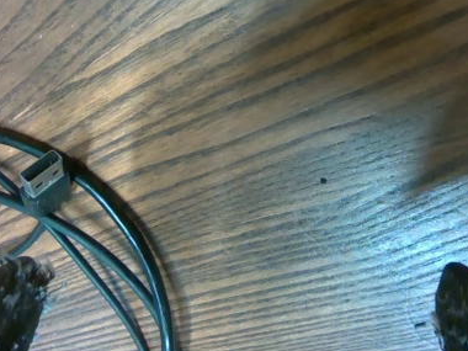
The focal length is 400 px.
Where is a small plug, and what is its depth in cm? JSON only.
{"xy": [44, 177], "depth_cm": 13.9}
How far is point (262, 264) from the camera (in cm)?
14.0
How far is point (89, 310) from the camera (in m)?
0.17
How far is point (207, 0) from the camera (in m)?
0.11
